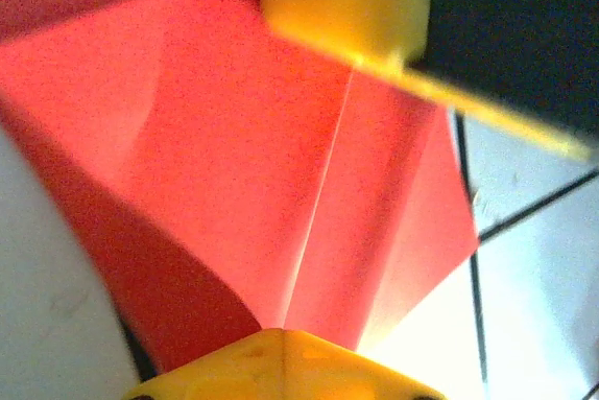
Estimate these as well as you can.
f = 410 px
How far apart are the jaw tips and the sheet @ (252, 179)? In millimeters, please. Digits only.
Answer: 40
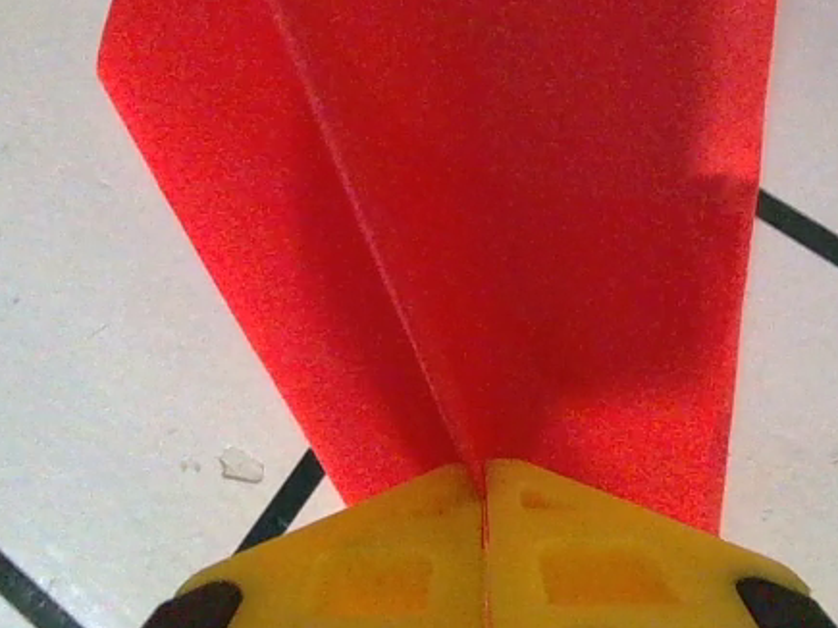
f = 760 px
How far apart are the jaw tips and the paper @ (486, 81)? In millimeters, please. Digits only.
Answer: 57
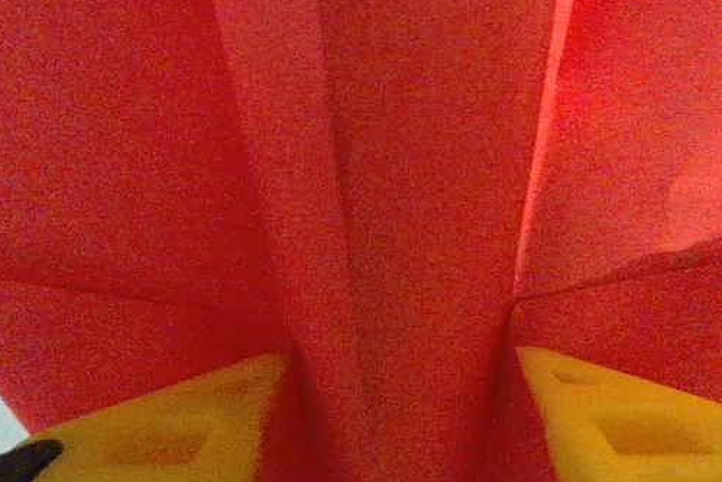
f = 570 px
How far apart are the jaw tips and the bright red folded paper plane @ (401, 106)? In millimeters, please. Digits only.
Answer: 49
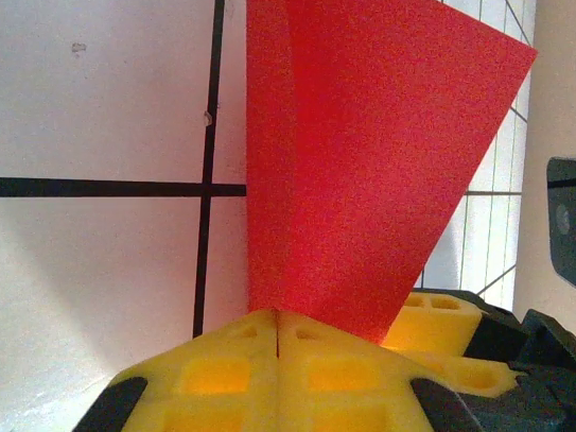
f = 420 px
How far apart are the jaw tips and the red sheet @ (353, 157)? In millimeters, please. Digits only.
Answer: 55
